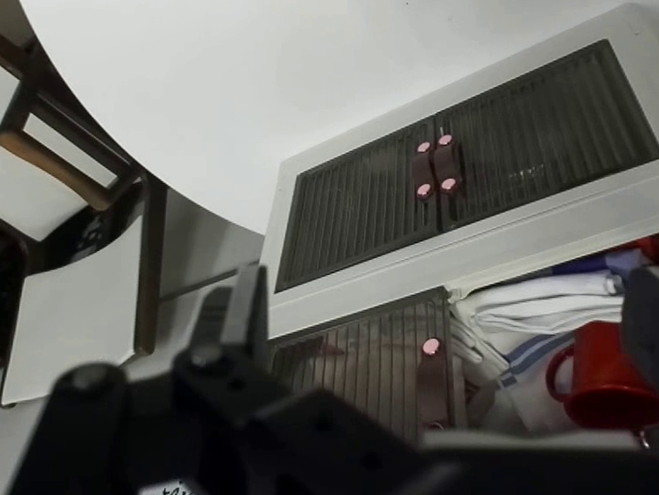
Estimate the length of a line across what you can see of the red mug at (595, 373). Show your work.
Physical size ≈ 8.6 cm
Edges: (575, 339), (627, 428)
Apparent size = sqrt((627 - 575)^2 + (428 - 339)^2) = 103 px
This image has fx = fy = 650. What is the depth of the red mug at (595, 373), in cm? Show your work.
Distance = focal length * physical size / apparent size = 650 * 8.6 / 103 = 54.3 cm
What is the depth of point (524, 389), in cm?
62.4
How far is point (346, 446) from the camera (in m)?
0.087
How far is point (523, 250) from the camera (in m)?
0.558
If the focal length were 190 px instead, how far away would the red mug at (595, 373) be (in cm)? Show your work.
Distance = focal length * physical size / apparent size = 190 * 8.6 / 103 = 15.9 cm
